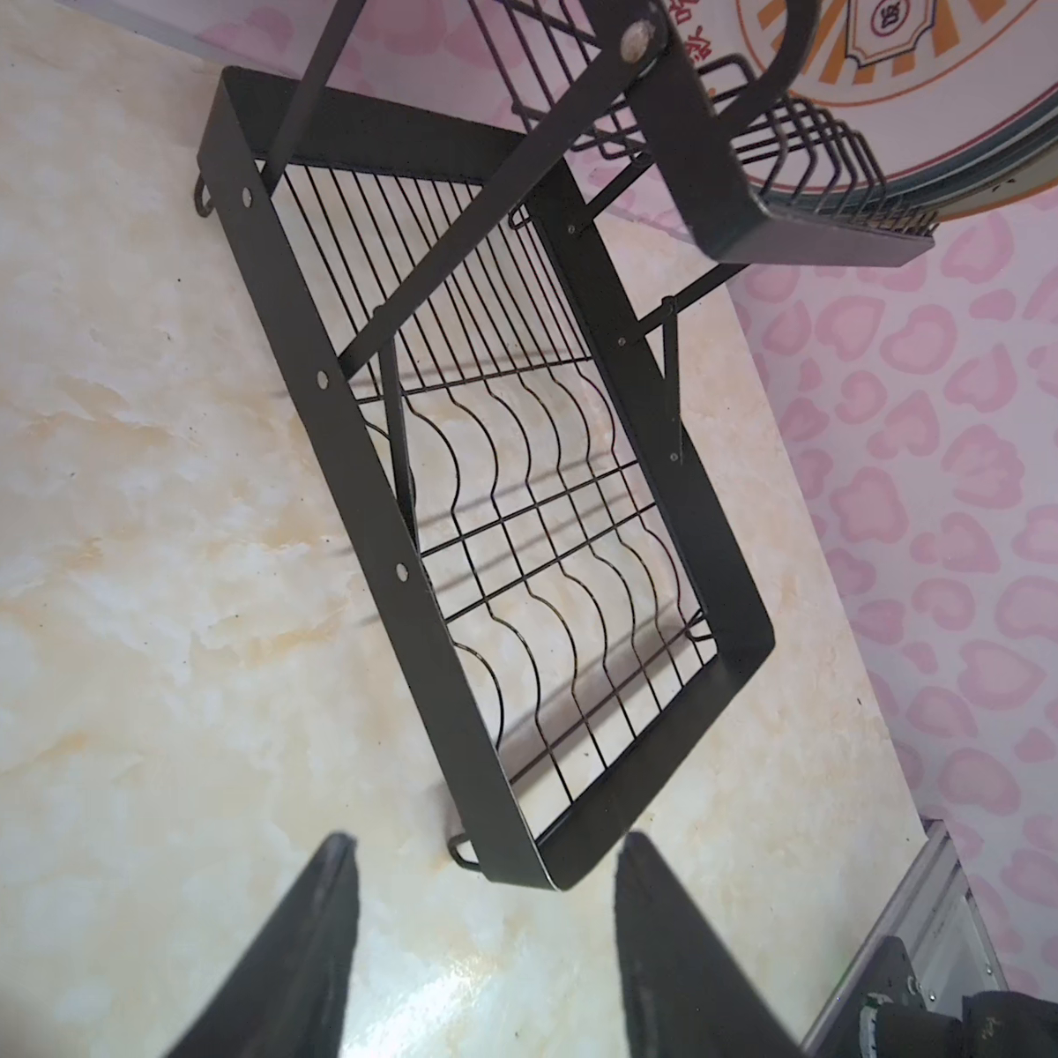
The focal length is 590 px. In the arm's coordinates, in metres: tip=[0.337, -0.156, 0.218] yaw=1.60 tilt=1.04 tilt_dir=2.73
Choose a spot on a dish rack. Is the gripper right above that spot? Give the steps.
Dish rack: pixel (484, 394)
Spot straight below the gripper: (178, 840)
Gap right in the image ≈ 0.149 m
Gap up in the image ≈ 0.269 m
Image right, in the arm's axes = (cos(yaw), sin(yaw)) = (cos(1.60), sin(1.60)) = (-0.029, 1.000)
Image up, in the arm's axes = (-sin(yaw), cos(yaw)) = (-1.000, -0.029)
Move = gap right × image right + gap up × image up = 0.149 × (-0.029, 1.000) + 0.269 × (-1.000, -0.029) = (-0.273, 0.141) m
New position = tip + move = (0.337, -0.156) + (-0.273, 0.141) = (0.064, -0.015) m
Distance to move = √((-0.273)² + 0.141²) = 0.307 m
Lined up (within 0.02 m)? 0.307 ≥ 0.02, so no
